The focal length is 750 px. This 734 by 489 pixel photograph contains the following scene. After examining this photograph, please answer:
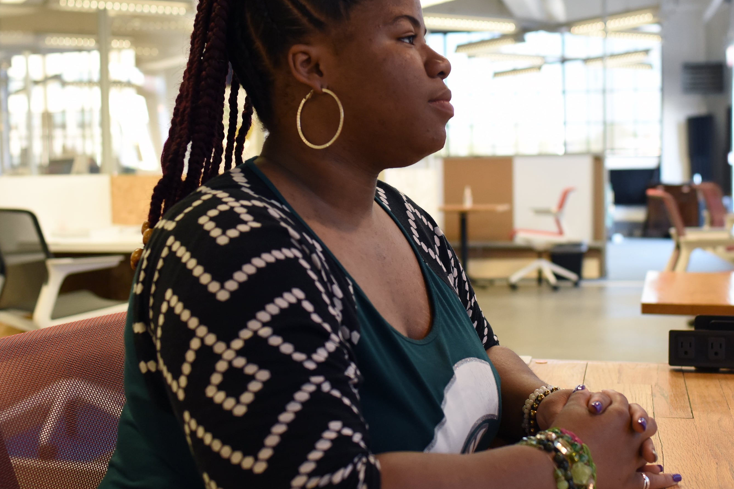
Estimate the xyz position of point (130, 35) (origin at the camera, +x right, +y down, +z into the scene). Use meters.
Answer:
(-2.21, -1.96, 7.17)

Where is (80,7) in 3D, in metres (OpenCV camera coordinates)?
(-2.18, -1.80, 5.84)

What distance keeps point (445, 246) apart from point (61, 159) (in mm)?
4641

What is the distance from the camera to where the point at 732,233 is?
4.81 meters

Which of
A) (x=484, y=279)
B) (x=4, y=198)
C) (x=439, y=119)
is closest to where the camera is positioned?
(x=439, y=119)

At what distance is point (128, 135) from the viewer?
554cm

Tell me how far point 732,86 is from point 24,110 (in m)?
12.1

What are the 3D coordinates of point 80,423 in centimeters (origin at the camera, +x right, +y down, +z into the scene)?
(-36, 23, 98)

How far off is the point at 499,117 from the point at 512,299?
7298 millimetres

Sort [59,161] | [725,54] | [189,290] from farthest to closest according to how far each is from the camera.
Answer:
[725,54], [59,161], [189,290]

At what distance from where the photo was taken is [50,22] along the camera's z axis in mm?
5826

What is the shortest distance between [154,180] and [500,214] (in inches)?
186

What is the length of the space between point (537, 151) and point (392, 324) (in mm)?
13489

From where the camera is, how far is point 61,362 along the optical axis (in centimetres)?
95

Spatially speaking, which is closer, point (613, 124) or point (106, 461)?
point (106, 461)

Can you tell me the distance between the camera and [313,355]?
66cm

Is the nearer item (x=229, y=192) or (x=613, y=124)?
(x=229, y=192)

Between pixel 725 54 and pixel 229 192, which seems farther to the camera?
pixel 725 54

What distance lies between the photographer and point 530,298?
697 cm

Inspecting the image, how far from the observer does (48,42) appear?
17.6 feet

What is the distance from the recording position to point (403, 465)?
0.69 m

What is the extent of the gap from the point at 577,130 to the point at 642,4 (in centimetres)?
243

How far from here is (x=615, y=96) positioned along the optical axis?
1405cm
